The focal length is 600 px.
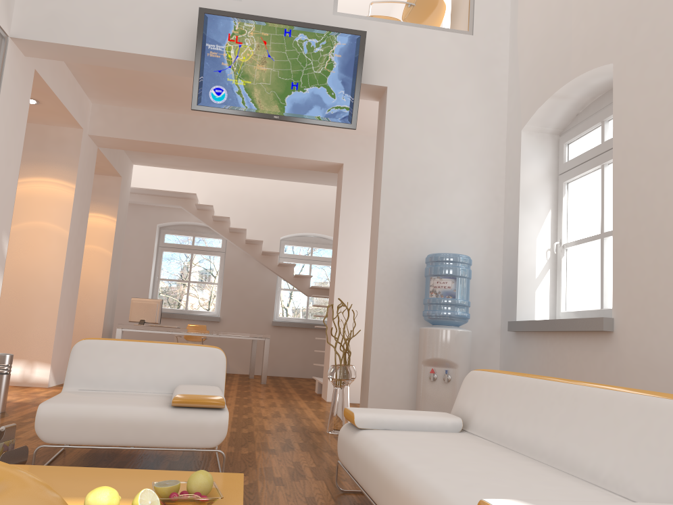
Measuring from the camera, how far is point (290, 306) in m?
13.4

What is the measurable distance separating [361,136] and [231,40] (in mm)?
3106

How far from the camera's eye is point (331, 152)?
769cm

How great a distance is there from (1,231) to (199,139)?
2916mm

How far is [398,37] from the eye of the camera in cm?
537

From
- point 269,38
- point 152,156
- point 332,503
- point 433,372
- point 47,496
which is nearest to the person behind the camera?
point 47,496

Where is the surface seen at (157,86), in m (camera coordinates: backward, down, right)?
(-6.66, -1.85, -1.99)

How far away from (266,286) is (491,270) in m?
6.64

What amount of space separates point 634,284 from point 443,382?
1.69 meters

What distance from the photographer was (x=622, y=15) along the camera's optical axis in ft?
12.3

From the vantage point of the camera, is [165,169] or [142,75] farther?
[165,169]

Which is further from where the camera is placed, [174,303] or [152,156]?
[174,303]

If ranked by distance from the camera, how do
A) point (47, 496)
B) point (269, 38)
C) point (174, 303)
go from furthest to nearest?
point (174, 303) > point (269, 38) > point (47, 496)

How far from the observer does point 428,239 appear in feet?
16.9

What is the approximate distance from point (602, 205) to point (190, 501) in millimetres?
3602

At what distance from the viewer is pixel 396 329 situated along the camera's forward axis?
16.5ft

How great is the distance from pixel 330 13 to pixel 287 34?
58 centimetres

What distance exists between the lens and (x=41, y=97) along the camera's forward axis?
20.2ft

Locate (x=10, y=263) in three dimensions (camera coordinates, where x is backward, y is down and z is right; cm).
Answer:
(-676, 13, -367)

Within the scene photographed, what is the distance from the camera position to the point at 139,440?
2.95 m

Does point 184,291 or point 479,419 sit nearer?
point 479,419

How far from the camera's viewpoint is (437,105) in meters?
5.34

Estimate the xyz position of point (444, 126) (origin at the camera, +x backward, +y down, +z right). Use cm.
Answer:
(-532, -112, 96)
